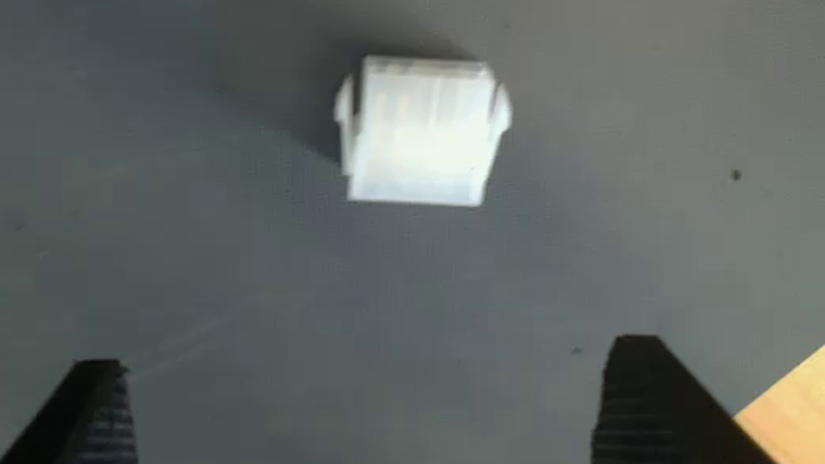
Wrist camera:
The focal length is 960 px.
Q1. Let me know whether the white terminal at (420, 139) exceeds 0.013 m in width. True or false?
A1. true

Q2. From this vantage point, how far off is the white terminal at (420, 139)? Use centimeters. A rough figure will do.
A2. 17 cm

